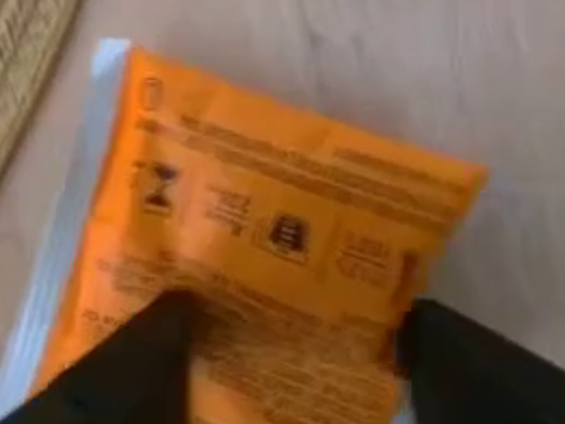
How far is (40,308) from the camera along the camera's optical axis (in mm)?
107

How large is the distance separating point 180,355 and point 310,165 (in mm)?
31

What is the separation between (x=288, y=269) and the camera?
0.328 ft

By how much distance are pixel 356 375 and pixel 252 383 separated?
15 mm

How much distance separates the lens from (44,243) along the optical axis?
106 millimetres

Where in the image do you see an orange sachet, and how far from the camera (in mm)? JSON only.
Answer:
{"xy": [250, 340], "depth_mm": 103}

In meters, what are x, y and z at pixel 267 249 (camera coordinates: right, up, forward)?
(-0.002, -0.005, 0.100)

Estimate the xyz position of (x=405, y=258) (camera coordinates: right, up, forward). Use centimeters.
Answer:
(1.7, -0.6, 9.9)

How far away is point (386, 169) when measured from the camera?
0.316ft

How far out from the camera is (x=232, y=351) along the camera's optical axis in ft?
0.340

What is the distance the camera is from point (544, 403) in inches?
2.87

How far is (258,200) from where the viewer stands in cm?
9.9

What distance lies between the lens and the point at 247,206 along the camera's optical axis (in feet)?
0.324

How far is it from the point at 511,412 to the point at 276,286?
0.038m

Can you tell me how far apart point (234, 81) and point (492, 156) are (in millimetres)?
40

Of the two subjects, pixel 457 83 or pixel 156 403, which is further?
pixel 457 83
